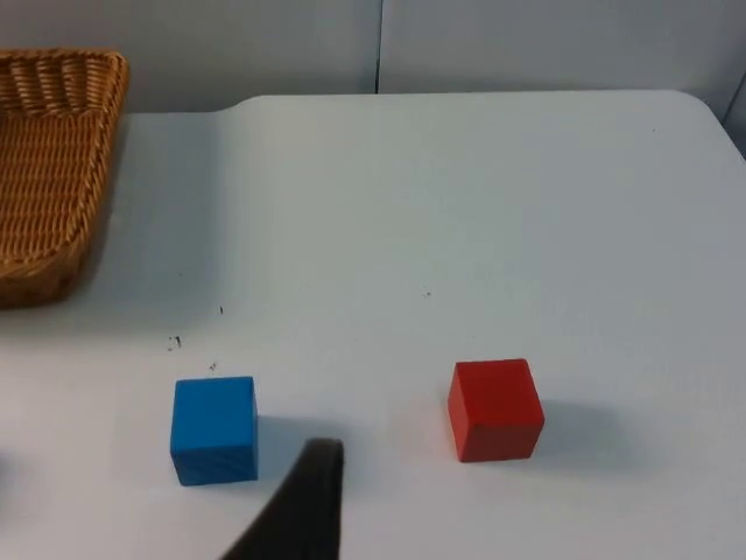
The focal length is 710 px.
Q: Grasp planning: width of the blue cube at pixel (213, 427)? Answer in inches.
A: approx. 2.0 in
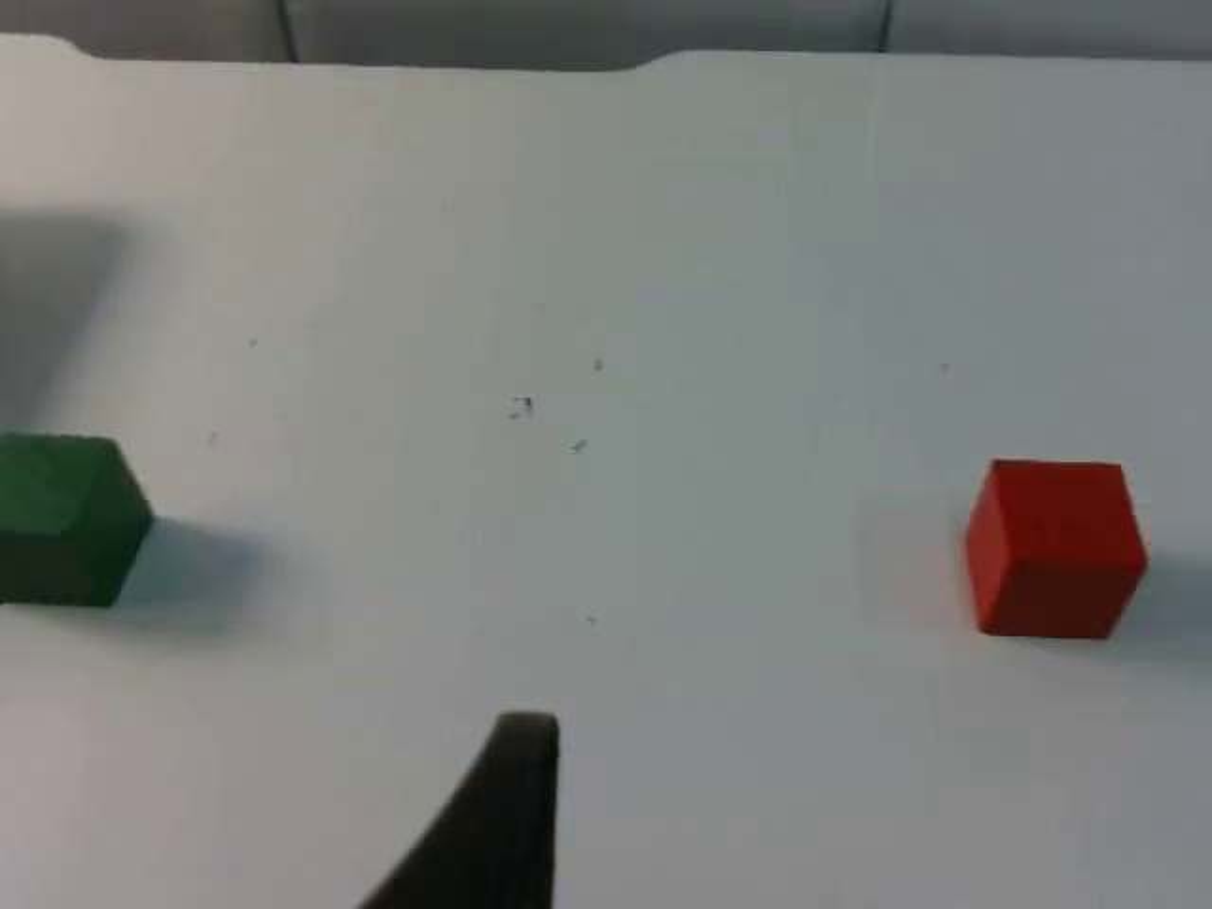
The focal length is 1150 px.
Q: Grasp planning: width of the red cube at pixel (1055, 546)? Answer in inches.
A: approx. 2.8 in
